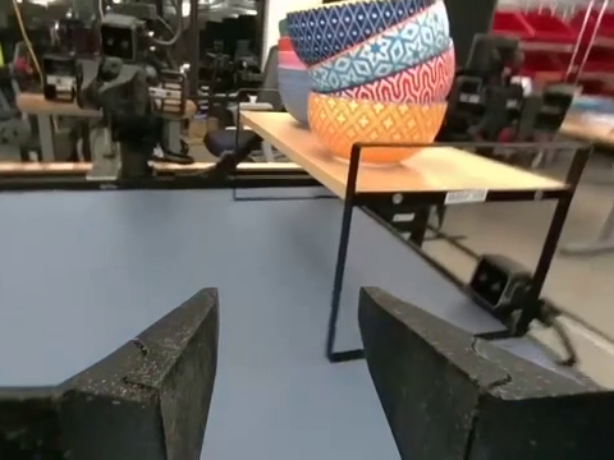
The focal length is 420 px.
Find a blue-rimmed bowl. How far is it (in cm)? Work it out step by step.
Location: (411, 42)
Edge pixels: (373, 37), (391, 73)
Size in pixels = √((391 - 373)² + (73 - 37)²) = 40 px
Real size ≈ 2.9 cm
Distance = focal length · real size / size in pixels = 420 · 2.9 / 40 = 30.4 cm
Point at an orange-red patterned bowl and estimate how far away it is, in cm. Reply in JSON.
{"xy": [348, 120], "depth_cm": 33.0}
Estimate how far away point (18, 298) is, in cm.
36.5
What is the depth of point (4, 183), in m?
0.647
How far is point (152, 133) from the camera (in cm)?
71.4
